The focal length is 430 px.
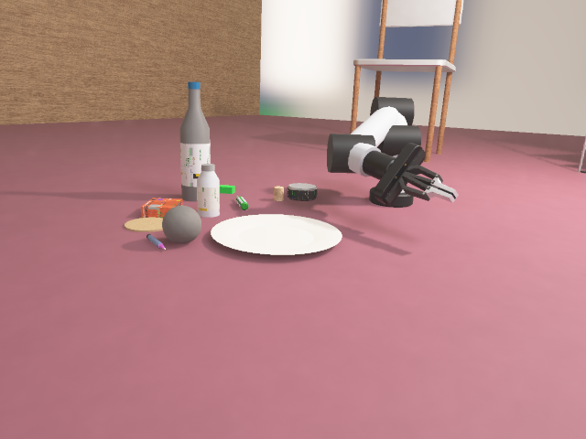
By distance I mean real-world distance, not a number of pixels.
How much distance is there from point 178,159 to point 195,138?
2.504 ft

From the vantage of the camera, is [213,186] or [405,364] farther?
[213,186]

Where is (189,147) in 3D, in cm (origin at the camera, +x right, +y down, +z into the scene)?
(-26.1, -18.2, 109.8)

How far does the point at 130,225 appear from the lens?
90.5cm

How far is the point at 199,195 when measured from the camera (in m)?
0.993

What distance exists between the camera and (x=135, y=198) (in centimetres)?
114.9

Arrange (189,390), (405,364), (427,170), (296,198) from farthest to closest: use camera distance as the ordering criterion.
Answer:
(296,198)
(427,170)
(405,364)
(189,390)

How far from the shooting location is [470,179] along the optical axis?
1639 mm

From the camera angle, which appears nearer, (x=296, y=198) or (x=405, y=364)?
(x=405, y=364)

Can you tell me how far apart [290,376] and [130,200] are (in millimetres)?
818

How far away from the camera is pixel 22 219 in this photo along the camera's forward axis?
3.050 ft

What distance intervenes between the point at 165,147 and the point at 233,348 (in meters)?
1.847

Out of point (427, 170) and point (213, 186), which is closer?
point (427, 170)

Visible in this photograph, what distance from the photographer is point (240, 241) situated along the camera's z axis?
0.826 meters

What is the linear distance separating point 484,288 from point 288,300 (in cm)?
31.5

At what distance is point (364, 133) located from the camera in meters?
1.056

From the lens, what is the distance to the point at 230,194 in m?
1.237

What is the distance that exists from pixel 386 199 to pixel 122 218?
0.582 metres

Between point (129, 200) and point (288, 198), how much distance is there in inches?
16.59

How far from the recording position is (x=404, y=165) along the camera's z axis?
905 mm

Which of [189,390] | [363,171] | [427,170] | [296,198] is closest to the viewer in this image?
[189,390]

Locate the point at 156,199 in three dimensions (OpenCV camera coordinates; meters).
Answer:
(-0.326, -0.047, 1.031)

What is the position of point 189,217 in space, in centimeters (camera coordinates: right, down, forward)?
(-18.8, -0.4, 79.1)
